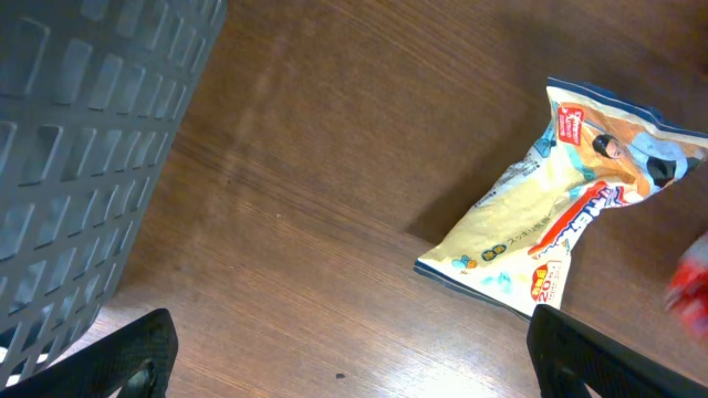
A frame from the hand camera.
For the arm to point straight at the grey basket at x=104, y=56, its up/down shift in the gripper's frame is 6.0 cm up.
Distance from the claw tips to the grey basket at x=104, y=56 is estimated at 16.0 cm.
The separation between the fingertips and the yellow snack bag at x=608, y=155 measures 22.8 cm.
